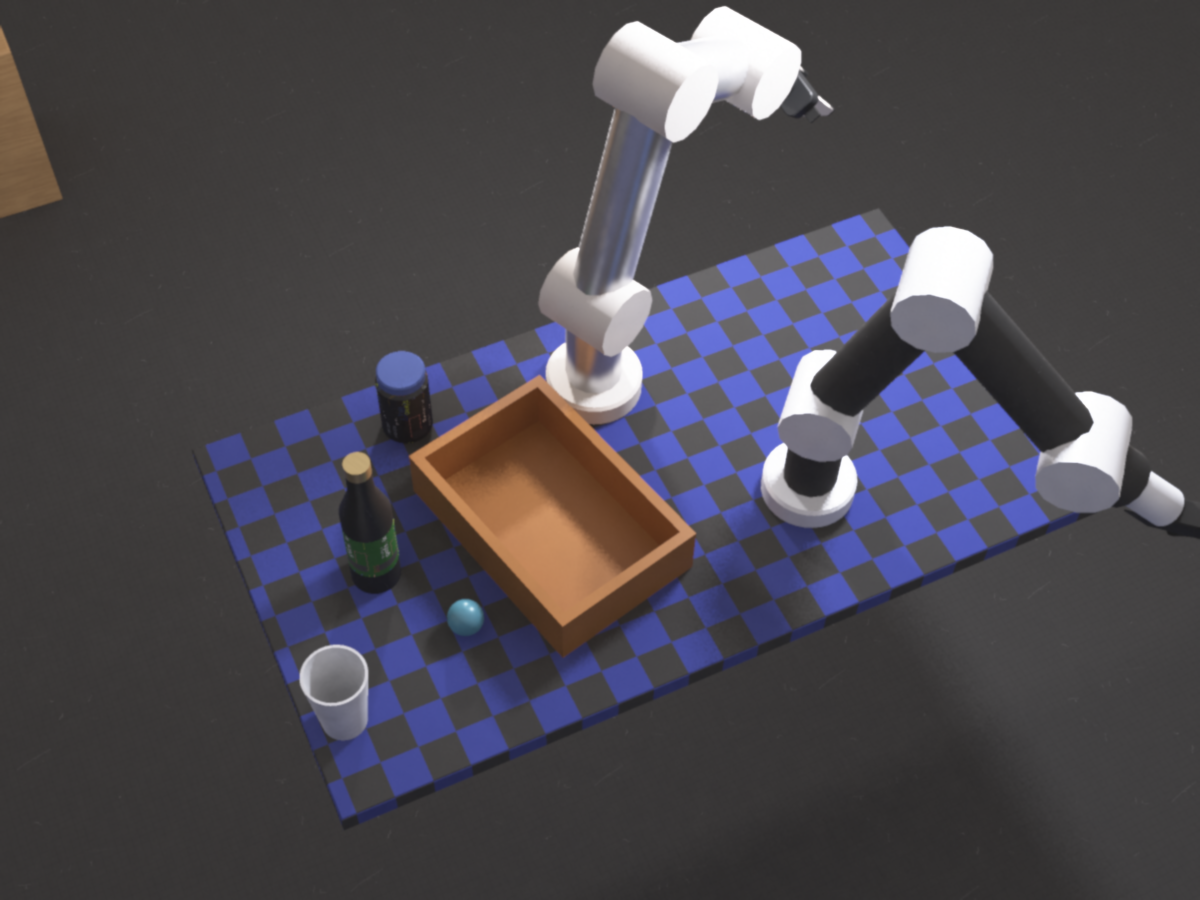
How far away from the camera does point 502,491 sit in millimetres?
2092

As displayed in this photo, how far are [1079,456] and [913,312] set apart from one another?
0.23m

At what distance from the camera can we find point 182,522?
2.82 meters

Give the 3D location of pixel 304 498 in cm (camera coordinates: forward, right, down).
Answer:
(208.6, -36.6, 6.0)

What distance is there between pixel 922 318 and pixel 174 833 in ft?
4.70

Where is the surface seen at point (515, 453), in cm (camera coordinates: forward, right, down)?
(212.6, -10.7, 0.4)

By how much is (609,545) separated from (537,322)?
1.10 m

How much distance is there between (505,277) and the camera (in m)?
3.14

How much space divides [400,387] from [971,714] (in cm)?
113.0

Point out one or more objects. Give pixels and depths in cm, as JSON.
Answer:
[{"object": "ball", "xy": [465, 617], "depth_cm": 194.6}, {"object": "cup", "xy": [335, 685], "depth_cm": 189.8}]

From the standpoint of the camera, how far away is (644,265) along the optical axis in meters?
3.17

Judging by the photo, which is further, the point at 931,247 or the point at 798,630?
the point at 798,630

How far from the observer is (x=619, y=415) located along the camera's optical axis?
2153 mm

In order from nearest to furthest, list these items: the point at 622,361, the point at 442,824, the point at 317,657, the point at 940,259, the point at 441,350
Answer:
the point at 940,259 → the point at 317,657 → the point at 622,361 → the point at 442,824 → the point at 441,350

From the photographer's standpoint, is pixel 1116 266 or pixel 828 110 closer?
pixel 828 110

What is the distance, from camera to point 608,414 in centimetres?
214.0

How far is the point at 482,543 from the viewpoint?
197.9 centimetres

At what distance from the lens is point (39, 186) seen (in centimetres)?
319.0
